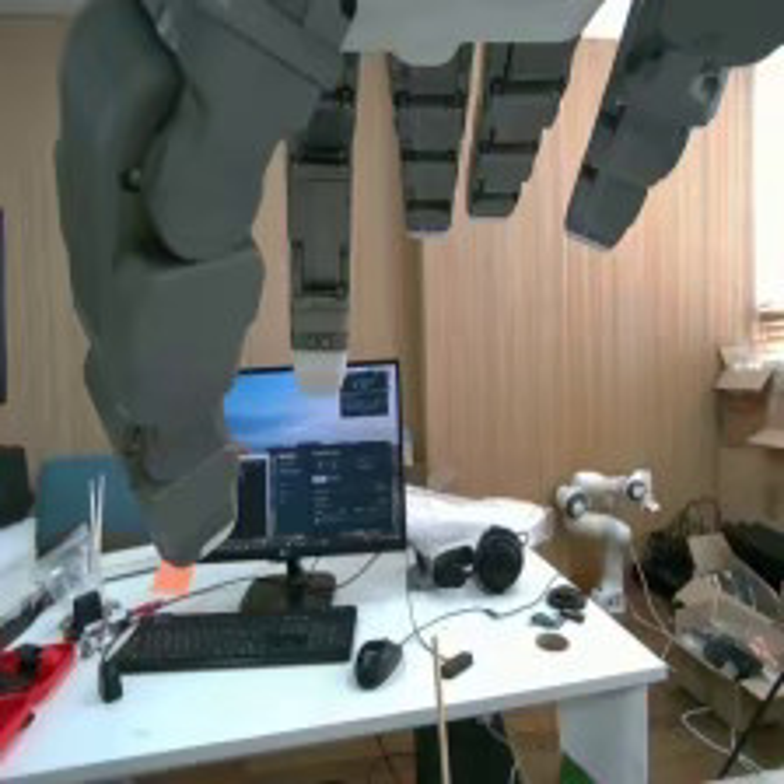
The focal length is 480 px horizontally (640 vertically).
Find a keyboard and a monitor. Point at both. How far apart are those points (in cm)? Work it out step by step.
Keyboard: at (211, 642), depth ≈ 88.4 cm
Monitor: at (320, 474), depth ≈ 106.7 cm
Gap in the image plane ≈ 27.4 cm
Depth gap = 106.7 - 88.4 = 18.3 cm
Total distance = √(gap in the image plane² + depth gap²) = √(27.4² + 18.3²) = 32.9 cm
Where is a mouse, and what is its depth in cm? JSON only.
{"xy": [376, 659], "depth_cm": 78.1}
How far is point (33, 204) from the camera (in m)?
2.590
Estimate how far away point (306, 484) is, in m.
1.066
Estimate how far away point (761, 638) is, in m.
1.877
